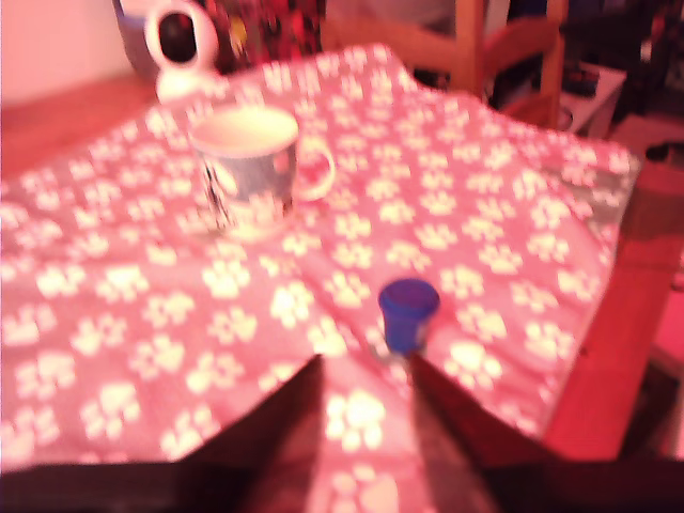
the dark blue coffee capsule real width = 3.1 cm.
the dark blue coffee capsule depth = 27.2 cm.
the coffee cup observed depth = 34.8 cm.
the dark blue coffee capsule longest dimension = 4.3 cm.
